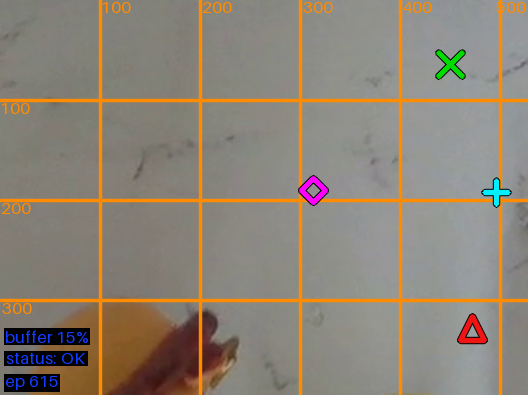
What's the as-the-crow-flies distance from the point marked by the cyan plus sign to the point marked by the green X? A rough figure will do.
about 0.03 metres
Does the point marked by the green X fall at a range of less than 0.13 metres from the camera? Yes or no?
no
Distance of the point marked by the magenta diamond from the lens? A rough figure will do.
about 0.17 metres
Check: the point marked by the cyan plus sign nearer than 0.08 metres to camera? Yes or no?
no
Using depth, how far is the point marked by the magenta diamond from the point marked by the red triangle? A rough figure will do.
about 0.05 metres
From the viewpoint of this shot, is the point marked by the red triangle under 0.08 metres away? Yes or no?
no
